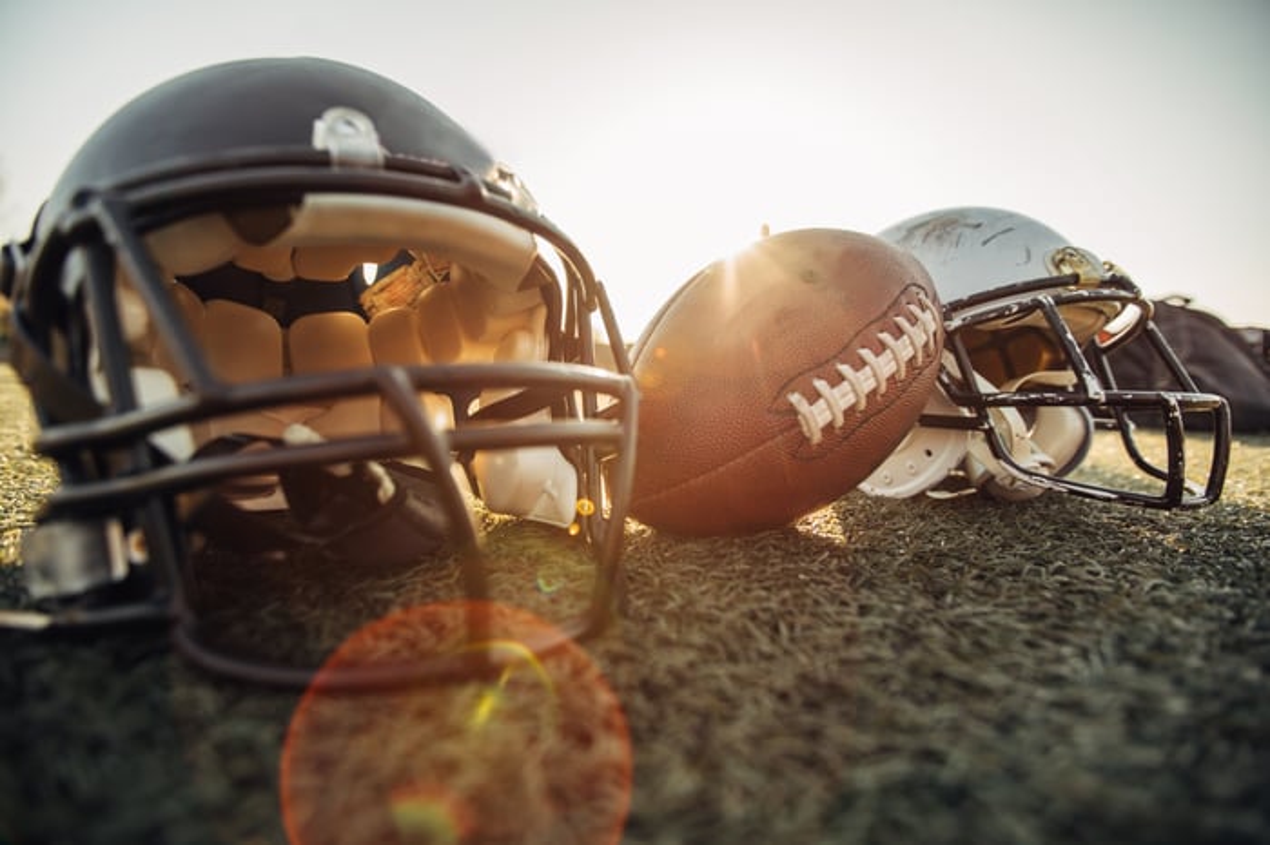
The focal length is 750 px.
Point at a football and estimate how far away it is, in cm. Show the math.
Location: (781, 381)
Edges: (635, 515), (911, 258)
Size in pixels = √((911 − 635)² + (515 − 258)²) = 377 px
Real size ≈ 23.5 cm
Depth = focal length × real size ÷ size in pixels = 750 × 23.5 ÷ 377 = 46.8 cm
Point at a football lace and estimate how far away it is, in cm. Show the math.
Location: (869, 372)
Edges: (799, 427), (938, 314)
Size in pixels = √((938 − 799)² + (427 − 314)²) = 179 px
Real size ≈ 10.9 cm
Depth = focal length × real size ÷ size in pixels = 750 × 10.9 ÷ 179 = 45.7 cm
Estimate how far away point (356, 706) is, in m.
0.310
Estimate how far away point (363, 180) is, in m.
0.343
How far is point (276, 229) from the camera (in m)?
0.366
